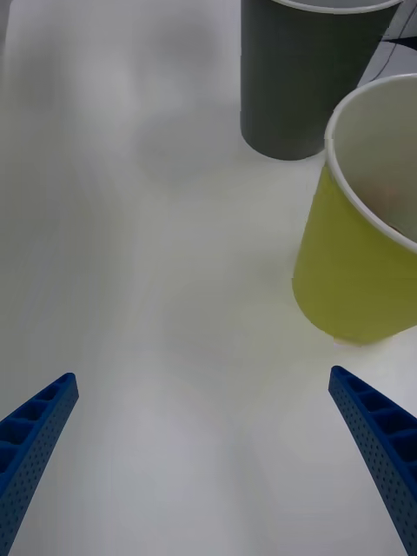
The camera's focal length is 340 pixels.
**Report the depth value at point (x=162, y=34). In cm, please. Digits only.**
74.9

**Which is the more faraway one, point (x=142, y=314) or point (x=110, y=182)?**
point (x=110, y=182)

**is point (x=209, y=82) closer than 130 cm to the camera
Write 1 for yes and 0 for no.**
1

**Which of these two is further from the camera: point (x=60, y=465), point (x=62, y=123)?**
point (x=62, y=123)

